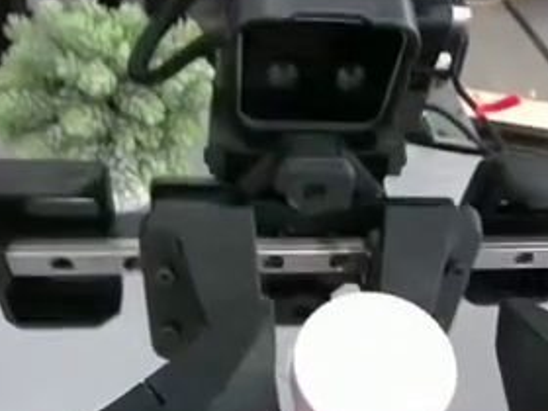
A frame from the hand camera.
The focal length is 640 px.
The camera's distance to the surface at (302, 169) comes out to 18.1 centimetres.
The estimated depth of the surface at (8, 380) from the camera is 35.6 centimetres.
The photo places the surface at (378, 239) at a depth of 17.9 centimetres.
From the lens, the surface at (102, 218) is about 17.7 centimetres away.
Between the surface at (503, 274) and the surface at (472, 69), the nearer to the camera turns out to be the surface at (503, 274).
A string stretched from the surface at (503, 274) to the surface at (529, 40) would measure 356.8 centimetres.
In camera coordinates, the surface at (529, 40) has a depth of 337.9 centimetres.
